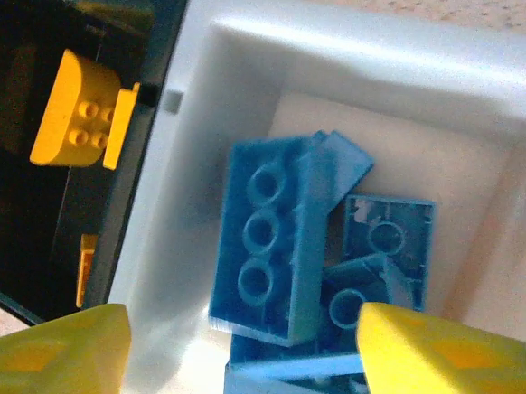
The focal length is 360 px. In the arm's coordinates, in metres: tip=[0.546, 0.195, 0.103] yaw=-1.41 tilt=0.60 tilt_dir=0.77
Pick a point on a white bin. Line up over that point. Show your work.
White bin: at (218, 50)
Spot straight below the gripper: (270, 296)
Error right in the image ≈ -0.011 m
Error up in the image ≈ 0.078 m
Image right, in the arm's axes = (cos(yaw), sin(yaw)) = (cos(-1.41), sin(-1.41)) = (0.160, -0.987)
Image up, in the arm's axes = (-sin(yaw), cos(yaw)) = (0.987, 0.160)
Move = error right × image right + error up × image up = -0.011 × (0.160, -0.987) + 0.078 × (0.987, 0.160) = (0.075, 0.023) m
Target = tip + move = (0.546, 0.195) + (0.075, 0.023) = (0.621, 0.218) m
Distance to move = √(0.075² + 0.023²) = 0.078 m
Lined up already (within 0.02 m)? 0.078 ≥ 0.02, so no
